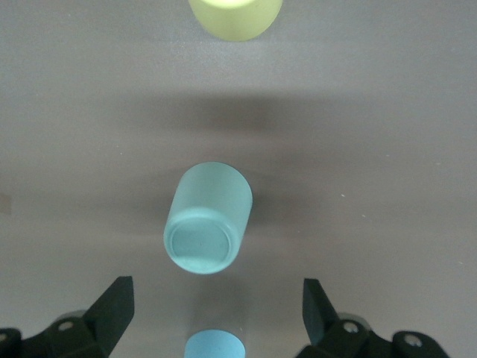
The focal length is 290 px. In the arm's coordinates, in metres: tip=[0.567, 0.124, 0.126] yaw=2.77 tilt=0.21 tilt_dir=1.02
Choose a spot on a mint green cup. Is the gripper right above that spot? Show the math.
Mint green cup: pixel (206, 228)
Spot straight below the gripper: (227, 242)
Gap right in the picture ~ -0.014 m
Gap up in the picture ~ 0.012 m
Picture right, in the arm's axes = (cos(yaw), sin(yaw)) = (cos(2.77), sin(2.77)) = (-0.932, 0.363)
Picture up, in the arm's axes = (-sin(yaw), cos(yaw)) = (-0.363, -0.932)
Move = gap right * picture right + gap up * picture up = -0.014 * (-0.932, 0.363) + 0.012 * (-0.363, -0.932) = (0.009, -0.016) m
Target = tip + move = (0.567, 0.124) + (0.009, -0.016) = (0.576, 0.108) m
Length of the move = sqrt(0.009**2 + (-0.016)**2) = 0.018 m
Lined up (within 0.02 m)? 0.018 < 0.02, so yes
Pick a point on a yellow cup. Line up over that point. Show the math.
Yellow cup: pixel (235, 17)
Spot straight below the gripper: (227, 242)
Gap right in the picture ~ 0.007 m
Gap up in the picture ~ 0.147 m
Picture right, in the arm's axes = (cos(yaw), sin(yaw)) = (cos(2.77), sin(2.77)) = (-0.932, 0.363)
Picture up, in the arm's axes = (-sin(yaw), cos(yaw)) = (-0.363, -0.932)
Move = gap right * picture right + gap up * picture up = 0.007 * (-0.932, 0.363) + 0.147 * (-0.363, -0.932) = (-0.060, -0.134) m
Target = tip + move = (0.567, 0.124) + (-0.060, -0.134) = (0.507, -0.010) m
Length of the move = sqrt((-0.060)**2 + (-0.134)**2) = 0.147 m
Already lined up (within 0.02 m)? 0.147 >= 0.02, so no
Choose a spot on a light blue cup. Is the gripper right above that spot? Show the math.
Light blue cup: pixel (214, 344)
Spot straight below the gripper: (227, 242)
Gap right in the picture ~ -0.024 m
Gap up in the picture ~ -0.178 m
Picture right, in the arm's axes = (cos(yaw), sin(yaw)) = (cos(2.77), sin(2.77)) = (-0.932, 0.363)
Picture up, in the arm's axes = (-sin(yaw), cos(yaw)) = (-0.363, -0.932)
Move = gap right * picture right + gap up * picture up = -0.024 * (-0.932, 0.363) + (-0.178) * (-0.363, -0.932) = (0.087, 0.157) m
Target = tip + move = (0.567, 0.124) + (0.087, 0.157) = (0.654, 0.281) m
Length of the move = sqrt(0.087**2 + 0.157**2) = 0.179 m
Lined up (within 0.02 m)? 0.179 >= 0.02, so no
